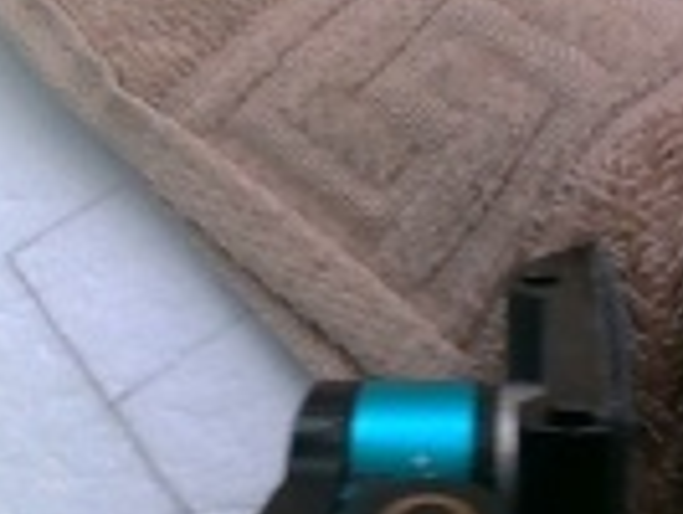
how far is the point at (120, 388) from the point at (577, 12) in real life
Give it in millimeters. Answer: 64
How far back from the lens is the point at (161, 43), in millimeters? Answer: 131
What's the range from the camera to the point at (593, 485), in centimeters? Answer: 7.2
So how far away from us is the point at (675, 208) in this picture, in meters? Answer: 0.102
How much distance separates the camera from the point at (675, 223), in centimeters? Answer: 10.1
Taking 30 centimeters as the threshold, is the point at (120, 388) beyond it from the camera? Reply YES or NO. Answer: NO
